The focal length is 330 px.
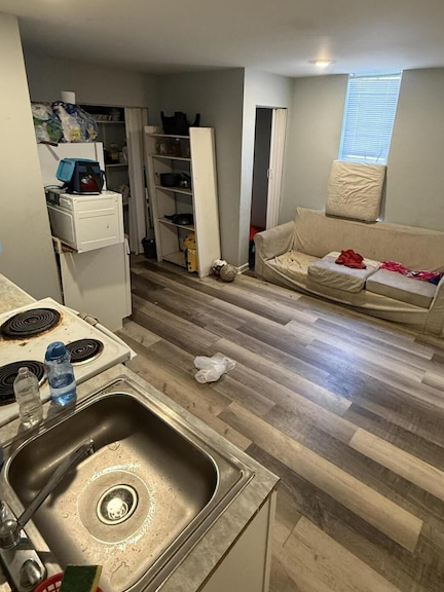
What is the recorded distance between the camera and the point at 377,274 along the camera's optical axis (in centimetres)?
333

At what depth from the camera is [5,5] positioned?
167 cm

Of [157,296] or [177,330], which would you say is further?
[157,296]

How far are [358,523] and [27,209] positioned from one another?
2646mm

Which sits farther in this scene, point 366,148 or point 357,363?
point 366,148

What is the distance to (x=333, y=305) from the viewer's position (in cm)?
354

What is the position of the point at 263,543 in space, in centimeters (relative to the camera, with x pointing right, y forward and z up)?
(12, 102, -67)

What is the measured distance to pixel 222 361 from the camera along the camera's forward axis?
2.62 meters

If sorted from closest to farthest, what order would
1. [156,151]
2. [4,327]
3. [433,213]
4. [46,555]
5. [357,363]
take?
1. [46,555]
2. [4,327]
3. [357,363]
4. [433,213]
5. [156,151]

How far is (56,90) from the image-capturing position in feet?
10.4

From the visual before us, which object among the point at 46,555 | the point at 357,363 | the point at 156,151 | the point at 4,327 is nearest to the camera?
the point at 46,555

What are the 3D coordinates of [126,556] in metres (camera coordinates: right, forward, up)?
(-0.24, 0.95, -0.65)

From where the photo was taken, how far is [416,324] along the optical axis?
3.08m

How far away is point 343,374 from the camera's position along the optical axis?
8.46ft

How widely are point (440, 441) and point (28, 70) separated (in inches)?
173

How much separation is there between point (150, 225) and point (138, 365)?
2.57 meters

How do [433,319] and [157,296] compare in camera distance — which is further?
[157,296]

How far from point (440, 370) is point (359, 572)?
5.49ft

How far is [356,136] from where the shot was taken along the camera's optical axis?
371 centimetres

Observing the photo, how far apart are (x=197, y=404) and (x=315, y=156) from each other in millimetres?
3340

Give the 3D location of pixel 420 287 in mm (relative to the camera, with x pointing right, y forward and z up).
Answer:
(1883, 3105, 113)

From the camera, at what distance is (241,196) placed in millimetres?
3735

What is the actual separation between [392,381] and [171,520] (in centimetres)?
204
